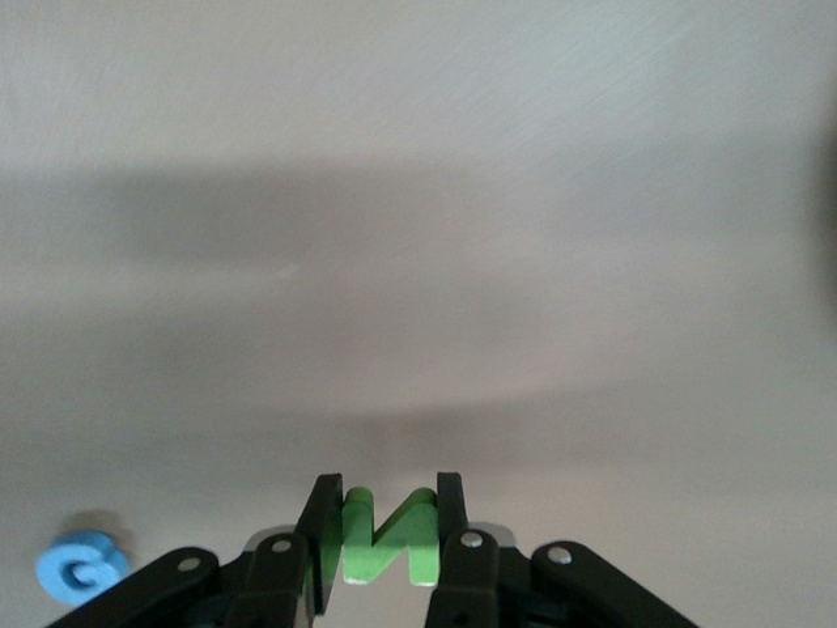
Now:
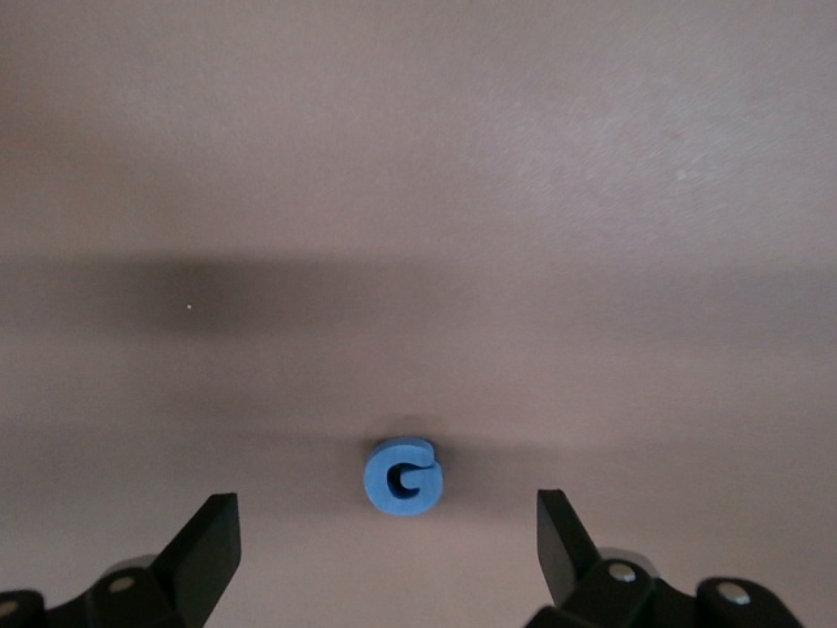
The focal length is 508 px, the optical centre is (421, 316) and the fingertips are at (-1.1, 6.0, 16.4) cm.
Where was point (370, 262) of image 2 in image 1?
out of view
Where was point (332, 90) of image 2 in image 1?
out of view
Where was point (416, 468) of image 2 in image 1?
[91, 560]
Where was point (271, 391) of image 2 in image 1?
out of view
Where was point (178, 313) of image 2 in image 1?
out of view
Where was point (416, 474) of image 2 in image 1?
[90, 568]
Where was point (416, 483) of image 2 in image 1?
[91, 576]
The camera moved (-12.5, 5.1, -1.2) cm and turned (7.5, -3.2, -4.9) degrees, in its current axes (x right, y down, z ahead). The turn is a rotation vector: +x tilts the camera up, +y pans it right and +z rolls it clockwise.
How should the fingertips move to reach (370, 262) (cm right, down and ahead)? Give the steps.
Same point in image 1: out of view, so can't triangulate
Depth by eye ≈ 19.6 cm
Right of the camera = (x - centre x) * depth / focal length = (370 - 421) * 19.6 / 508 = -2.0 cm
Down from the camera = (y - centre y) * depth / focal length = (262 - 316) * 19.6 / 508 = -2.1 cm
From the fingertips = (right, down, depth) - fingertips = (-2.0, -2.1, 19.6) - (-1.1, 6.0, 16.4) = (-0.9, -8.1, 3.2) cm
Would closing now pinch that exact spot? no
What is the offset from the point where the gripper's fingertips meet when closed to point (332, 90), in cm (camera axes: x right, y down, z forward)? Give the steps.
Same point in image 1: out of view, so can't triangulate
Depth by eye ≈ 18.4 cm
Right of the camera = (x - centre x) * depth / focal length = (332 - 421) * 18.4 / 508 = -3.2 cm
Down from the camera = (y - centre y) * depth / focal length = (90 - 316) * 18.4 / 508 = -8.2 cm
From the fingertips = (right, down, depth) - fingertips = (-3.2, -8.2, 18.4) - (-1.1, 6.0, 16.4) = (-2.1, -14.2, 2.0) cm
Would closing now pinch that exact spot? no
